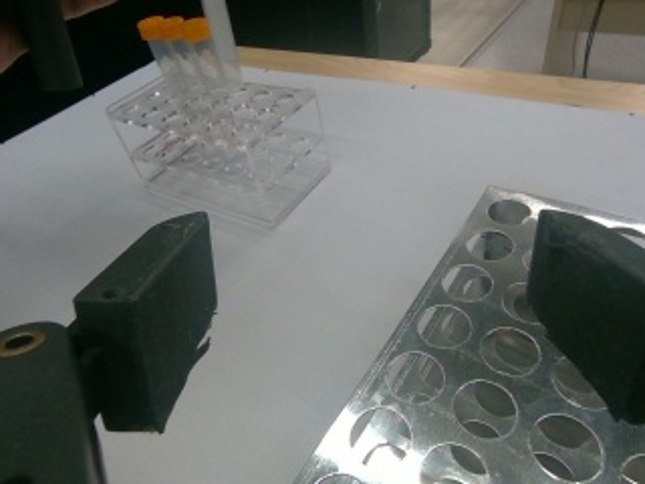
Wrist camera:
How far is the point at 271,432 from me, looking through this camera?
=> 216 millimeters
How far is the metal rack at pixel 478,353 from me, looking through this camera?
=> 147 millimeters
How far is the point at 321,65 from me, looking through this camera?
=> 585 millimeters
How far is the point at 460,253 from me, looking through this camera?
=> 182 millimeters
